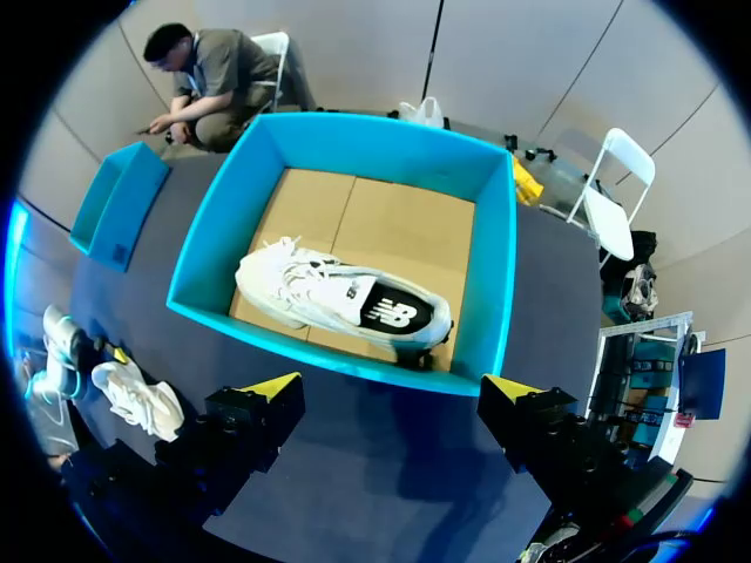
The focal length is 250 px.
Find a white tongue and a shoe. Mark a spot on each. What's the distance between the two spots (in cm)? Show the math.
White tongue: at (343, 293), depth ≈ 24.2 cm
Shoe: at (300, 286), depth ≈ 26.0 cm
Gap across the image ≈ 5.3 cm
Depth gap = 26.0 − 24.2 = 1.8 cm
Straight-line distance = √(gap across the image² + depth gap²) = √(5.3² + 1.8²) = 5.6 cm
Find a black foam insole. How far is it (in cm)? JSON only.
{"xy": [392, 311], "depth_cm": 30.6}
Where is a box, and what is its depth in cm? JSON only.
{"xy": [447, 163], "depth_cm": 32.2}
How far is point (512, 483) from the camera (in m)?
0.296
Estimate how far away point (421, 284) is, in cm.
36.3
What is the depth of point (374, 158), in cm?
34.4
